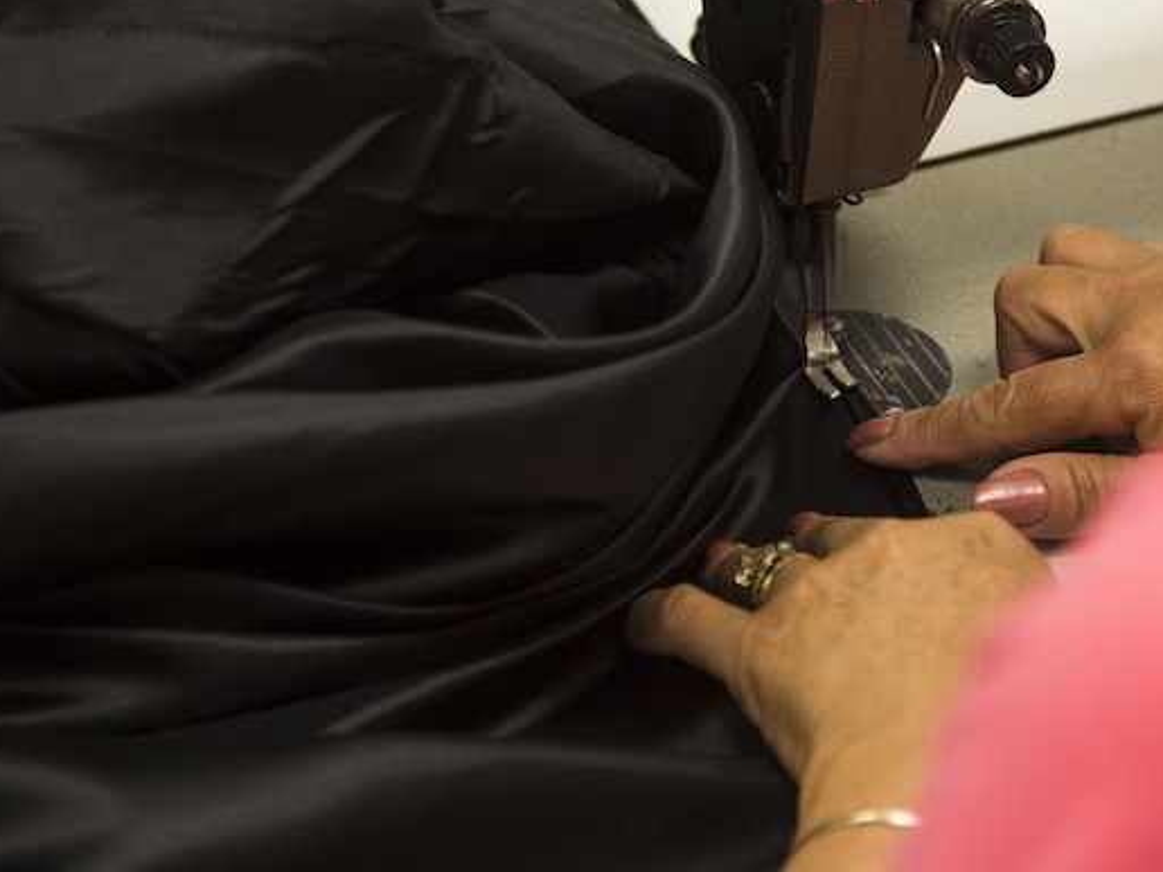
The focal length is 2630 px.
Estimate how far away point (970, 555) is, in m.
0.91
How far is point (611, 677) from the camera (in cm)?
95.6
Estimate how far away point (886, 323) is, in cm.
109.1
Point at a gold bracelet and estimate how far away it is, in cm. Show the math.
Location: (859, 821)
Endpoints: (792, 841), (918, 816)
Size in the image = sqrt((918 - 792)**2 + (841 - 816)**2) = 128 px
Actual size ~ 4.0 cm
Distance from the camera = focal length * actual size / size in the image = 2630 * 4.0 / 128 = 82.2 cm
